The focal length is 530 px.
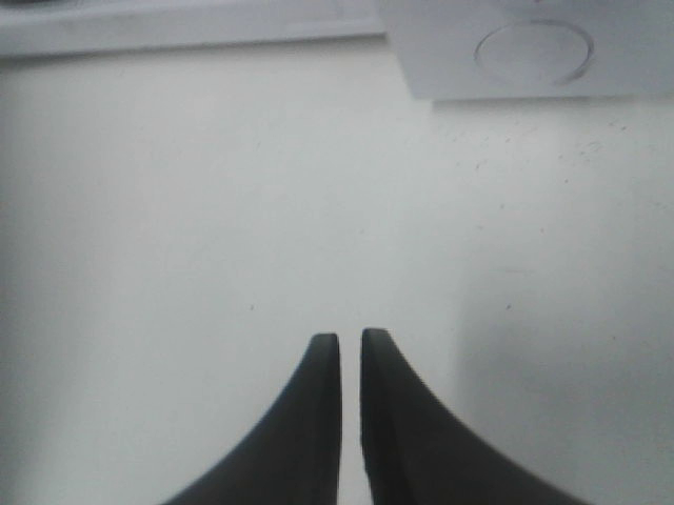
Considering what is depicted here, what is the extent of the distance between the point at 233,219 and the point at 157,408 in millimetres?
83

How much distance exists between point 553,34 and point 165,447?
19.6 cm

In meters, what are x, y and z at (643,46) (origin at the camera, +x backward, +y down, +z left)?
(-0.147, -0.051, -0.085)

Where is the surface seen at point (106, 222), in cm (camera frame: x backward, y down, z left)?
(-24.8, -0.5, 10.8)

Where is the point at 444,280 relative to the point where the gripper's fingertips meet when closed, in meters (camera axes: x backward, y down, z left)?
(-0.077, -0.013, -0.040)

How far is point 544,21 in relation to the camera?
5.68 inches

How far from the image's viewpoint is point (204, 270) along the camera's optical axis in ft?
0.740

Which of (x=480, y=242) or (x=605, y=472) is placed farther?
(x=480, y=242)

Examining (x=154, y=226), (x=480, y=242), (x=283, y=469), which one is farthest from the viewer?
(x=154, y=226)

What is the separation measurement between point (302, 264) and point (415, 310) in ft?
0.162

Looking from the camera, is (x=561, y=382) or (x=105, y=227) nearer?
(x=561, y=382)

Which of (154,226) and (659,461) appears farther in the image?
(154,226)

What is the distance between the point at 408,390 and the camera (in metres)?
0.090

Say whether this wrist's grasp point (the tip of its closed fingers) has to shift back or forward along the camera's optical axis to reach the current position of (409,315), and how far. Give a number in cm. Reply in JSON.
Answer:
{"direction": "forward", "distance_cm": 7.6}

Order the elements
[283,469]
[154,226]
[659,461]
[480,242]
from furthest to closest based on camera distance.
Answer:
[154,226] → [480,242] → [659,461] → [283,469]

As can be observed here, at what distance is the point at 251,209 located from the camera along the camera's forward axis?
9.01 inches

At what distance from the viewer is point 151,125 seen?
0.259 meters

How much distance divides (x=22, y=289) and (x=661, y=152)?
0.912 ft

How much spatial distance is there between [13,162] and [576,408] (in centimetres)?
28.7

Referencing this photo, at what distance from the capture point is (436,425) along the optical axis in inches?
3.14

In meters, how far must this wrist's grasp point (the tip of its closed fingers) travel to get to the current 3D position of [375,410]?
0.025

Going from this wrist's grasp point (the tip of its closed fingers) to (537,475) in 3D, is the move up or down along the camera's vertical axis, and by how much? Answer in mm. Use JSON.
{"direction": "down", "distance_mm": 47}

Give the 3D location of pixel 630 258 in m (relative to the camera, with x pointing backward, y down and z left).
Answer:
(-0.184, 0.009, -0.101)

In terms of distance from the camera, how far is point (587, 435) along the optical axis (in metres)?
0.170

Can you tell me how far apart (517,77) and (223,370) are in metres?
0.151

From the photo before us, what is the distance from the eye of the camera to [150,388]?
21.5 centimetres

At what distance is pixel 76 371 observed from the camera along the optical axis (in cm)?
22.9
